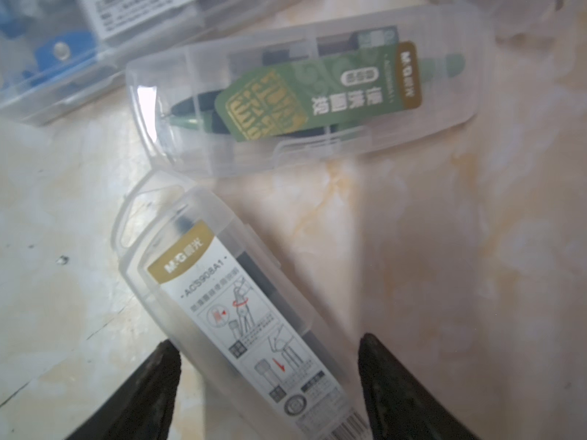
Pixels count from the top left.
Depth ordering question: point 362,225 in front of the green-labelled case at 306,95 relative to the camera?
no
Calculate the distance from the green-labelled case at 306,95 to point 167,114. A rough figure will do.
~0.05 m
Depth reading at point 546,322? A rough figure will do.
I'd estimate 0.13 m.
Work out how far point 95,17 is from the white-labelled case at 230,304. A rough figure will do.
Approximately 0.10 m.
